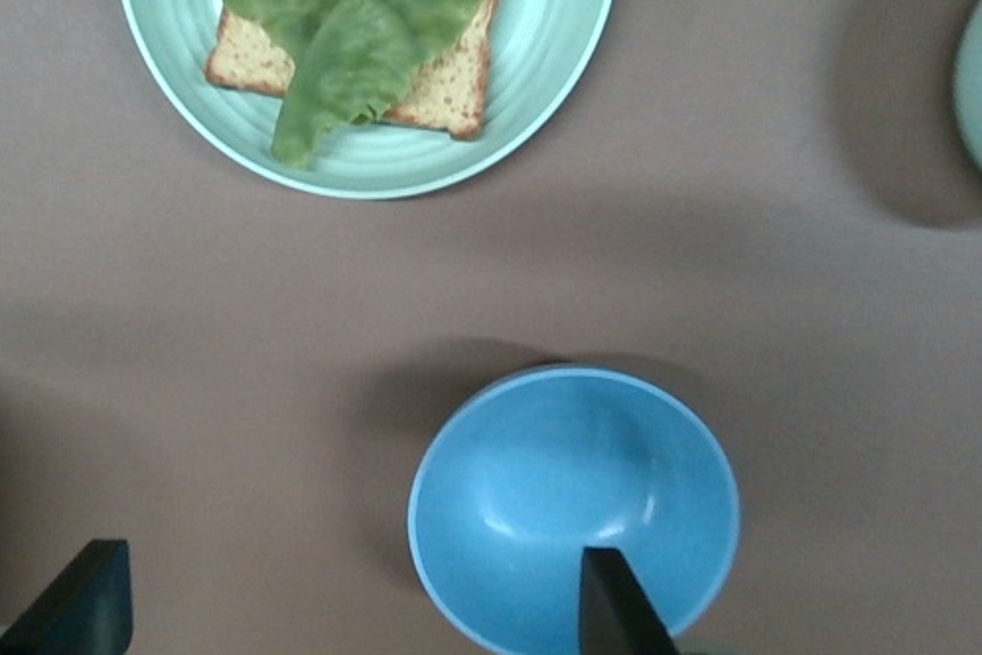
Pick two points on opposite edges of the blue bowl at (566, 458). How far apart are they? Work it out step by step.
Physical span ≈ 13.3 cm
Edge pixels: (417, 565), (725, 460)
Span in the image = √((725 - 417)² + (565 - 460)²) = 325 px
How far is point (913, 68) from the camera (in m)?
0.321
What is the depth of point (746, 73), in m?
0.325
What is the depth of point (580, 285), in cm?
34.8
